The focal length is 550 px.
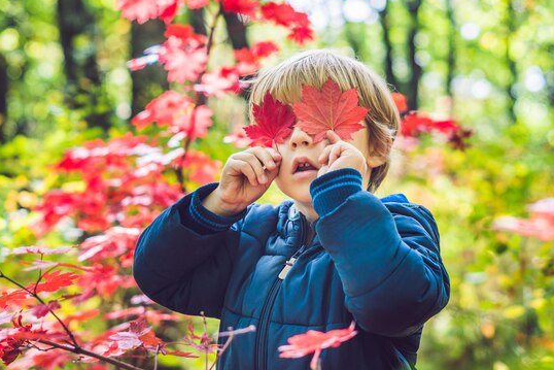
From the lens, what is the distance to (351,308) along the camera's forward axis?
1143 millimetres

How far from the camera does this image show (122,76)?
44.0 ft

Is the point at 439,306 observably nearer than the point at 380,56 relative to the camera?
Yes

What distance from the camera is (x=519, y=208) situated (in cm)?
368

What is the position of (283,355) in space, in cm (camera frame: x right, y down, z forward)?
(1, 30, 97)

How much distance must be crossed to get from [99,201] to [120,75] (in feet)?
38.0

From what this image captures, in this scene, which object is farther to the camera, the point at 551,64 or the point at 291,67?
the point at 551,64

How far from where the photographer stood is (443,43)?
661 inches

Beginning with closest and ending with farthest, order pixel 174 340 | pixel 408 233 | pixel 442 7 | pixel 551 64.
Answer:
1. pixel 408 233
2. pixel 174 340
3. pixel 551 64
4. pixel 442 7

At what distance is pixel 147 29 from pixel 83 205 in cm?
202

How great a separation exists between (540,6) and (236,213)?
5208 millimetres

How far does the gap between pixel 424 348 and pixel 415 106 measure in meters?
5.75

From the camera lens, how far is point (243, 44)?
15.5ft

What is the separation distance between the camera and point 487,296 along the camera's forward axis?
561 cm

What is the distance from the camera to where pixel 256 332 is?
1.34 meters

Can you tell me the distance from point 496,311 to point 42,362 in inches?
193

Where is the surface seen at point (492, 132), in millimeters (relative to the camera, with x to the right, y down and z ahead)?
(7430, -1808, 19115)

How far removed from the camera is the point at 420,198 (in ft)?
21.5

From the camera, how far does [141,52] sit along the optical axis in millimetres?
4052

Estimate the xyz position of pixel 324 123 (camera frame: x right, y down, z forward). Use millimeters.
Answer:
(107, -138, 1231)

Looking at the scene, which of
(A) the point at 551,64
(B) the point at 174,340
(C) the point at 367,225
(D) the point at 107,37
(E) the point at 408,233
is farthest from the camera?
(D) the point at 107,37

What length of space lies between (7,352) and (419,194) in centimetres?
592

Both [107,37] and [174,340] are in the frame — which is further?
[107,37]
